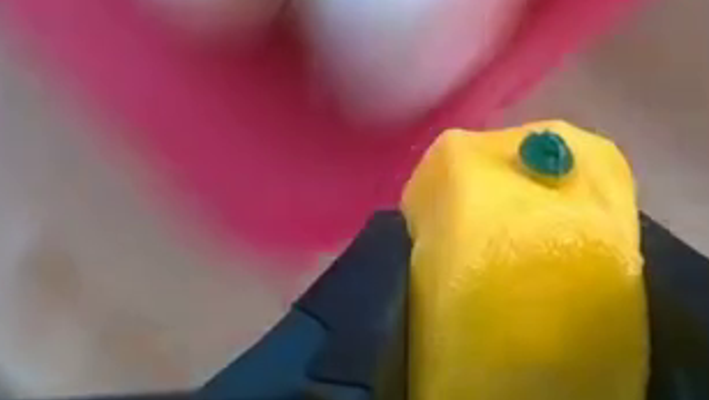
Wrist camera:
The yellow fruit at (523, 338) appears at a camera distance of 3 in.
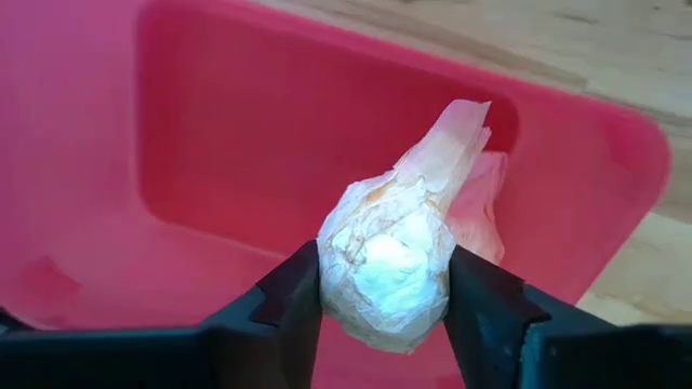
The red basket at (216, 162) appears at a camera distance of 6 in.
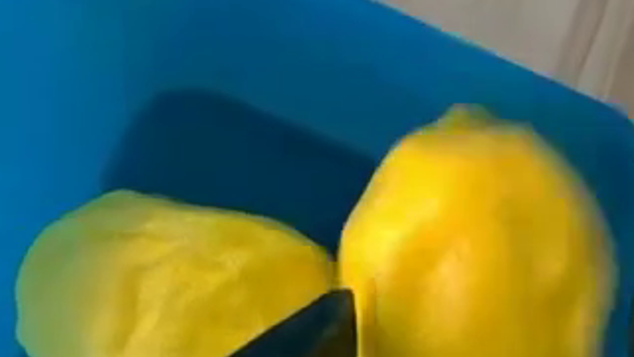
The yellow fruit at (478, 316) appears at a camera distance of 4 in.
